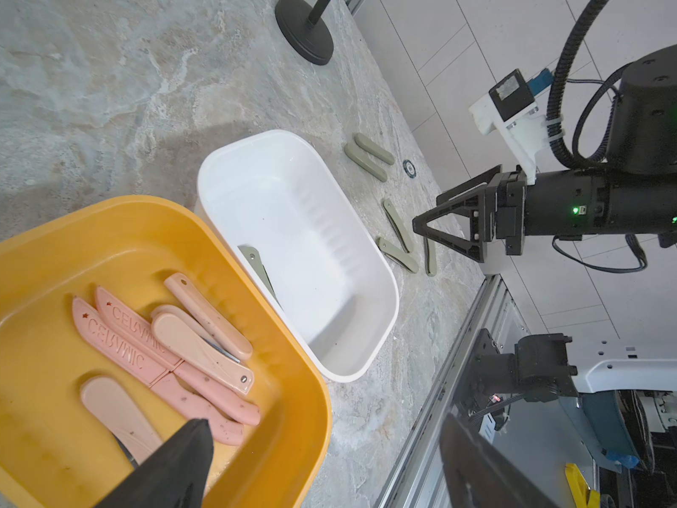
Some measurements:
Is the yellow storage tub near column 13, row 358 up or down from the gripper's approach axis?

It's down in the gripper's frame.

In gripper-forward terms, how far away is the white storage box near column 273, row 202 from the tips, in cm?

27.7 centimeters from the fingertips.

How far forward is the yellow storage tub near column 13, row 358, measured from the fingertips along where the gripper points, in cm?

7.5 centimeters or so.

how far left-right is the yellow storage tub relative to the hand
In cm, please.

Looks like 20.5 centimeters to the left.

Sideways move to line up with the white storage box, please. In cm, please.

Roughly 7.0 centimeters to the left.

